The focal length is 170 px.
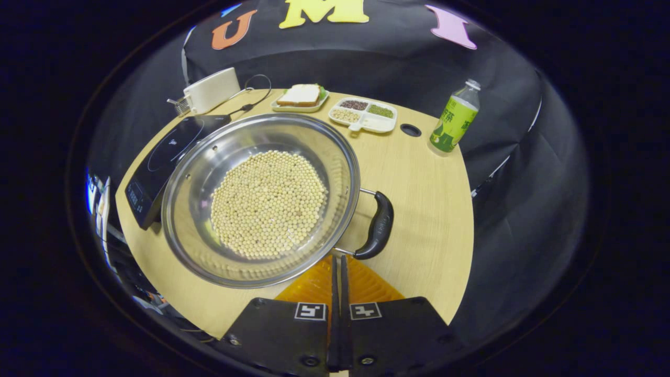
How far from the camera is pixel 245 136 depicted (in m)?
0.241

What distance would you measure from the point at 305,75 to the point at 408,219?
69.7 cm

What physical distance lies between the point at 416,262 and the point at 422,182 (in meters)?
0.160

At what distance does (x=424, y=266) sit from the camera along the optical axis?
0.197 m

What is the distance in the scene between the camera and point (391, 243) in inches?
8.57

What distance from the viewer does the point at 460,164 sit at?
31.6 centimetres

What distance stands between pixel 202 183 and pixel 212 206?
1.92 inches

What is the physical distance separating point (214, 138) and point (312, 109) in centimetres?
26.5

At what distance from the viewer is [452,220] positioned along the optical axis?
23.8 centimetres

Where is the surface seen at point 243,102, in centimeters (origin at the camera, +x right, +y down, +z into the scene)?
(-33.2, -36.5, 45.8)

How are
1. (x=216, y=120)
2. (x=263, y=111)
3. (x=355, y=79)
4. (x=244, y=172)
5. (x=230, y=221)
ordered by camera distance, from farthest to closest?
(x=355, y=79) → (x=263, y=111) → (x=216, y=120) → (x=244, y=172) → (x=230, y=221)

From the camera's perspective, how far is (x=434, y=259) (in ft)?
0.660

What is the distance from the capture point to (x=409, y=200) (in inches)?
10.17

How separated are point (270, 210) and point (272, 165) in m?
0.087

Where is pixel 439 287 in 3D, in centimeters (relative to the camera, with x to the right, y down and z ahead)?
(15.2, 15.8, 17.6)

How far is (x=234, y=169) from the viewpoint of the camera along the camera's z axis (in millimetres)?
245

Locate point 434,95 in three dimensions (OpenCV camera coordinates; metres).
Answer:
(0.369, -0.416, 0.454)

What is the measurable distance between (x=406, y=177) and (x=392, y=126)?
0.512 feet

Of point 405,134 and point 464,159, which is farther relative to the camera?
point 464,159

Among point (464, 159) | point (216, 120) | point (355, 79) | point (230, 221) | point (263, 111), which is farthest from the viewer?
point (464, 159)

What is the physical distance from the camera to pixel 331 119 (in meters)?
0.362

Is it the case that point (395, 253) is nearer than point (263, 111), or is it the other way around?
point (395, 253)

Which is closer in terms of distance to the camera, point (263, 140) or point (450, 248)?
point (450, 248)
